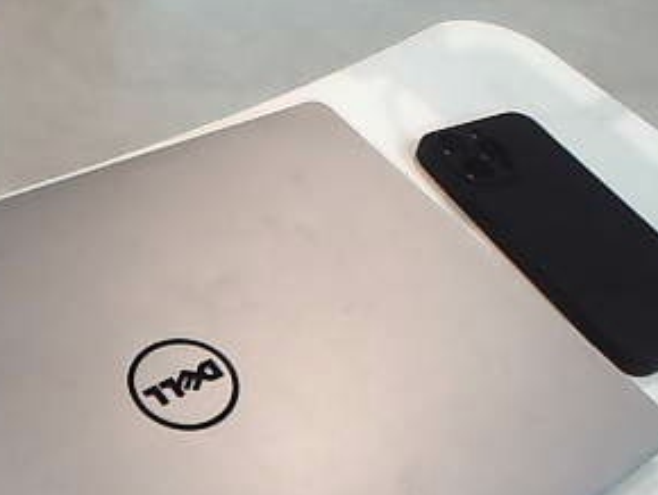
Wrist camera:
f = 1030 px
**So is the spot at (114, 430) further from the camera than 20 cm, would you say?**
Yes

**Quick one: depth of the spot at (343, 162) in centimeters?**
48.4 cm

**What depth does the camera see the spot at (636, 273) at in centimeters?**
49.4 cm

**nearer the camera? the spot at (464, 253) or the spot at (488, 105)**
The spot at (464, 253)

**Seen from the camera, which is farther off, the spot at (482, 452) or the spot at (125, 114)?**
The spot at (125, 114)

